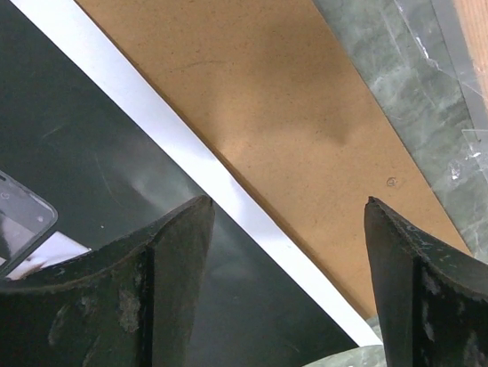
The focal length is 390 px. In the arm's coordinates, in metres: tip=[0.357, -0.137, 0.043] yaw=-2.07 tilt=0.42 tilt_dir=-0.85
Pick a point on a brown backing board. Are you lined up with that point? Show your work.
Brown backing board: pixel (203, 8)
Going straight down, the gripper lands at: (279, 162)
Error right in the image ≈ -0.027 m
Error up in the image ≈ 0.068 m
Image right, in the arm's axes = (cos(yaw), sin(yaw)) = (cos(-2.07), sin(-2.07)) = (-0.479, -0.878)
Image up, in the arm's axes = (-sin(yaw), cos(yaw)) = (0.878, -0.479)
Move = error right × image right + error up × image up = -0.027 × (-0.479, -0.878) + 0.068 × (0.878, -0.479) = (0.073, -0.009) m
New position = tip + move = (0.357, -0.137) + (0.073, -0.009) = (0.430, -0.146) m
Length of the move = √(0.073² + (-0.009)²) = 0.074 m
Lined up (within 0.02 m)? 0.074 ≥ 0.02, so no
